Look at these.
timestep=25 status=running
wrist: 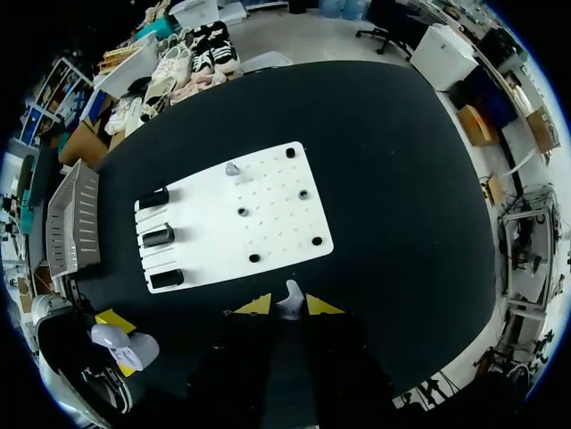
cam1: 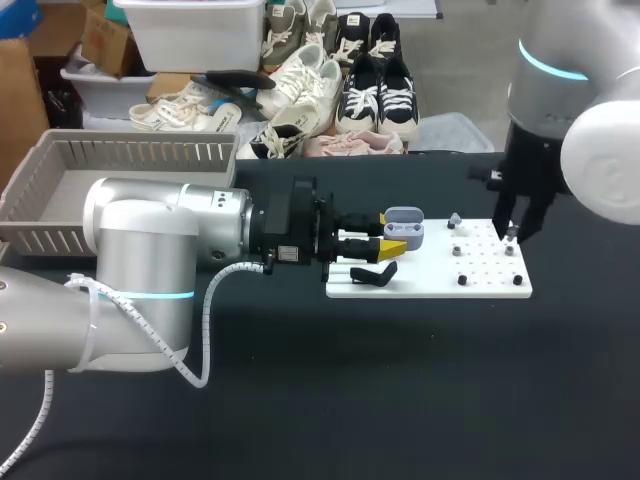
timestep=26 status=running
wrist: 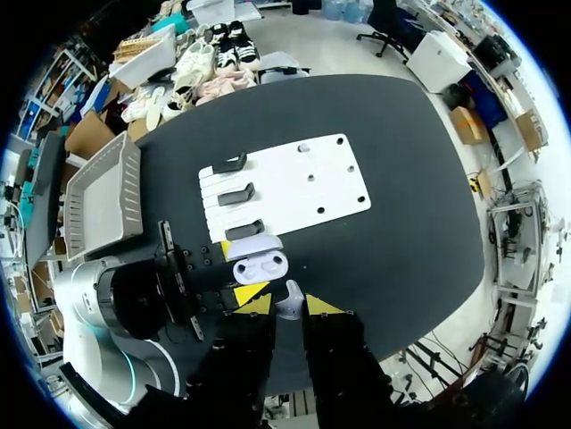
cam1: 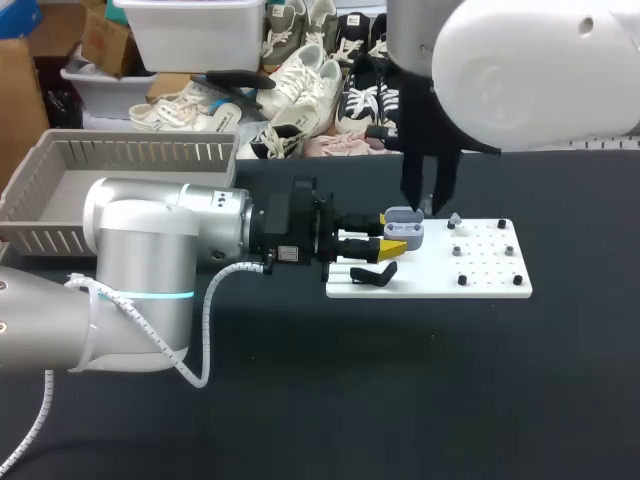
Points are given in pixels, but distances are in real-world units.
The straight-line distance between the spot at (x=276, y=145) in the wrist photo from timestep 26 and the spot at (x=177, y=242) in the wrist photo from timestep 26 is 0.27 meters.
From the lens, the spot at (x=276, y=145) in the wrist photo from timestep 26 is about 0.34 meters away.
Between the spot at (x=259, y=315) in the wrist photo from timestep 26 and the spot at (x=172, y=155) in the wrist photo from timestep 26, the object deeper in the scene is the spot at (x=172, y=155) in the wrist photo from timestep 26.
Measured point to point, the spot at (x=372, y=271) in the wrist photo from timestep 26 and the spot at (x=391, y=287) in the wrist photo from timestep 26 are 0.06 meters apart.
